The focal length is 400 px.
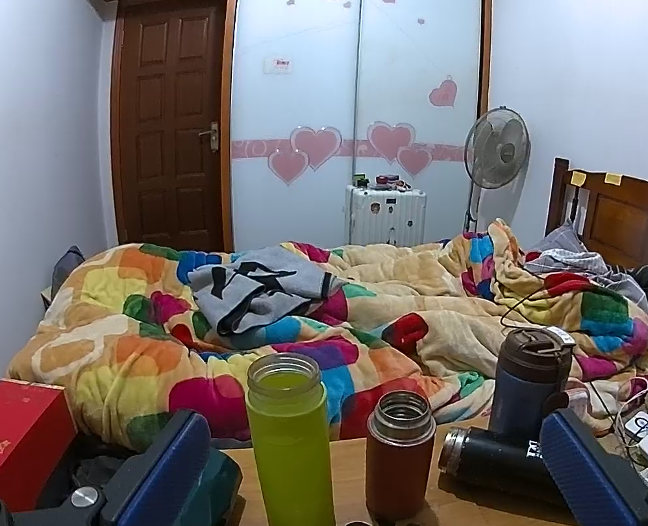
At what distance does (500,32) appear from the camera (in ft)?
6.557

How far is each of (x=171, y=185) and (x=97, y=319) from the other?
2.139 metres

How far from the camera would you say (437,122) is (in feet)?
7.477

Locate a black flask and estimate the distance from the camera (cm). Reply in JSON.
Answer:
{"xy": [497, 458], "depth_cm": 33.8}

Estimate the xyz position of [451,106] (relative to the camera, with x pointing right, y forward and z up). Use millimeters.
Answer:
(758, 2255, 991)

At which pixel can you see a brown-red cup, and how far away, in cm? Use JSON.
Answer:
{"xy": [400, 456], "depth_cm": 30.3}

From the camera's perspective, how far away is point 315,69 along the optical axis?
2105 mm

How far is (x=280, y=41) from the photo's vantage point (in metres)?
2.027

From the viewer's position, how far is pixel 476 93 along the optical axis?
224.5 centimetres

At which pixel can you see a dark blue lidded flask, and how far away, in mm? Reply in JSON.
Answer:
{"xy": [529, 377], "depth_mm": 352}

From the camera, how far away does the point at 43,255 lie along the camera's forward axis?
1.757m

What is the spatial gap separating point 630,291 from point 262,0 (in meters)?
2.267

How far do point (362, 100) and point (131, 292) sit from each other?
5.669ft

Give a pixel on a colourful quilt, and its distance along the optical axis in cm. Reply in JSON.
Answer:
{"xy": [376, 322], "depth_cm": 89.5}

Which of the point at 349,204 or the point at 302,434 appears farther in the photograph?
the point at 349,204

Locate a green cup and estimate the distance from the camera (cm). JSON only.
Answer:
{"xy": [290, 451], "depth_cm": 27.2}

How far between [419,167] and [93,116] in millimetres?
2280

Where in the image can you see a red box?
[0,451]

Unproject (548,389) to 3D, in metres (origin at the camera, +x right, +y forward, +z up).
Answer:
(0.227, 0.346, -0.127)

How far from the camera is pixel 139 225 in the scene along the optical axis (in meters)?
2.782

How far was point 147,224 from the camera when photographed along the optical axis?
109.94 inches

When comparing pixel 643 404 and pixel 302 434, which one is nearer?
pixel 302 434

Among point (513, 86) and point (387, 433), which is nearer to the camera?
point (387, 433)
